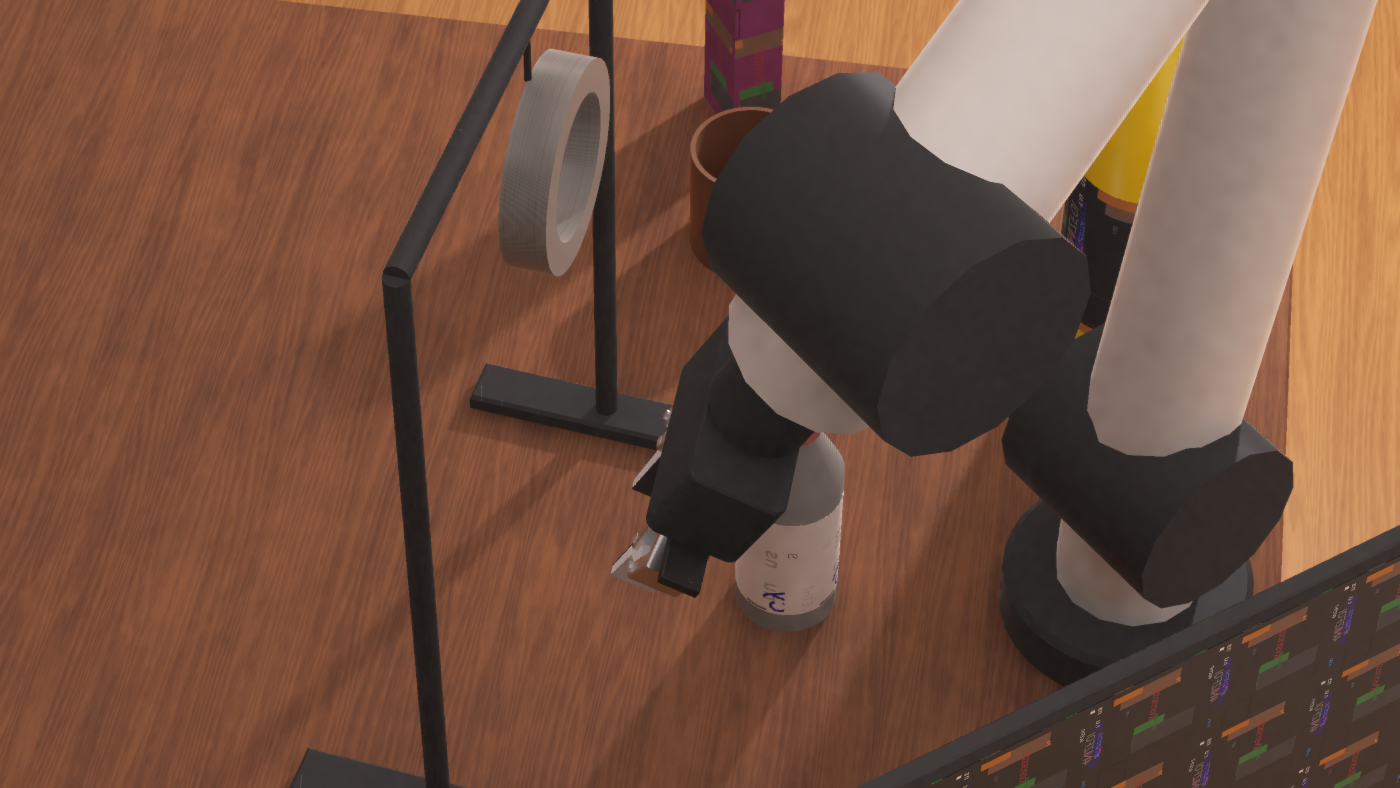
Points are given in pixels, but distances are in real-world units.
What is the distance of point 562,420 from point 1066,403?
1.103 ft

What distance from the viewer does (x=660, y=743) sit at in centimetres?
175.6

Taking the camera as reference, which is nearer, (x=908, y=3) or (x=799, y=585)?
(x=799, y=585)

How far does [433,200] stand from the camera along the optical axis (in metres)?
1.446

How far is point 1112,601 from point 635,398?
1.055 feet

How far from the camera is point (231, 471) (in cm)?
188.4

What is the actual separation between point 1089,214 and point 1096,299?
0.062m

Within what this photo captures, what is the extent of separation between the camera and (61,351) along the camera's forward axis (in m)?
1.948

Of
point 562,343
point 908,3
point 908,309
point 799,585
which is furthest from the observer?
point 908,3

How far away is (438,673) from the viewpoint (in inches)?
63.99

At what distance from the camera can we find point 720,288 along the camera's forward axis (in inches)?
78.33

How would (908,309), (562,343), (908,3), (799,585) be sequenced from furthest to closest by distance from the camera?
(908,3)
(562,343)
(799,585)
(908,309)

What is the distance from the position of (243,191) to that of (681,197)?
0.276 m

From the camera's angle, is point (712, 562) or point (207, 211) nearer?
point (712, 562)

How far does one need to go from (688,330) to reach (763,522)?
0.604 meters

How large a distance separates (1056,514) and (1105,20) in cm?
59.5

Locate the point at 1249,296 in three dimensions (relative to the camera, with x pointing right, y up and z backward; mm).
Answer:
(271, 48, -1601)

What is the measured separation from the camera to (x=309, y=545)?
6.061ft

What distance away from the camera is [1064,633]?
1.766m

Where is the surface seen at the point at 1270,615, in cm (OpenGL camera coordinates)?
(22.5, -8.8, -128.3)

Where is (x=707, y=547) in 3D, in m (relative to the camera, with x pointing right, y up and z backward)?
(0.003, -0.066, -1.393)

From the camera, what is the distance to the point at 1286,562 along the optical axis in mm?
2639
